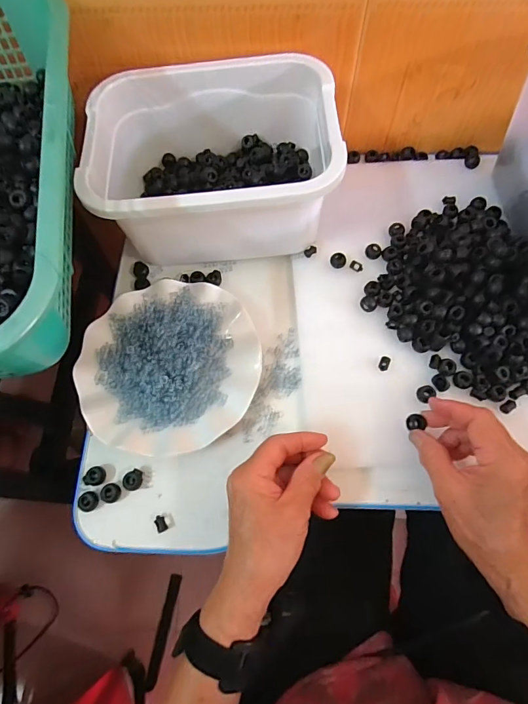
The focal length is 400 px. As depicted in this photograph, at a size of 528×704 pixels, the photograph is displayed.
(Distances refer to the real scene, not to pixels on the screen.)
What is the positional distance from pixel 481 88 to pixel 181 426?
50.4 cm

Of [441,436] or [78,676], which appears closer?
[441,436]

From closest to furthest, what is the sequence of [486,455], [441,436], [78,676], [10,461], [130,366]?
[486,455]
[441,436]
[130,366]
[10,461]
[78,676]

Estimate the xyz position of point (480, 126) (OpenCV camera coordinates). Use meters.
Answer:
(0.274, -0.286, 0.509)

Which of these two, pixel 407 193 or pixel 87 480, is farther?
pixel 407 193

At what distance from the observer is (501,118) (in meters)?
0.489

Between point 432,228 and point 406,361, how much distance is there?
0.565 ft

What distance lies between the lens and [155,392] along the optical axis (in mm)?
390

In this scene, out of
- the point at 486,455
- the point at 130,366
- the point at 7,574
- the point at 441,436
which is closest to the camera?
the point at 486,455

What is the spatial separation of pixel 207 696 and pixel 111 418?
0.769 feet

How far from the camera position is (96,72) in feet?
1.515

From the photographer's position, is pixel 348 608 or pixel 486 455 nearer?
pixel 486 455

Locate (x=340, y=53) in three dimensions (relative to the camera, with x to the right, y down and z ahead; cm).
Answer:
(8.1, -31.8, 42.8)

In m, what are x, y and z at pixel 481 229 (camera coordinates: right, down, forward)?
(0.240, -0.135, 0.443)

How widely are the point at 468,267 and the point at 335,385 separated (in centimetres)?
18.6

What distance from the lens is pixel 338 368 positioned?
1.365ft

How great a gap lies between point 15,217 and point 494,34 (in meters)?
0.488

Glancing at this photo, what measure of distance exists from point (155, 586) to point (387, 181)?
98.4cm

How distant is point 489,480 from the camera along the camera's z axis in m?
0.295

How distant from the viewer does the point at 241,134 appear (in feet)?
1.598

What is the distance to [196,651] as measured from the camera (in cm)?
28.1

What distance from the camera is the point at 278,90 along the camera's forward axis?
17.18 inches

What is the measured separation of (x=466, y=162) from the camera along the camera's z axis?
1.691ft
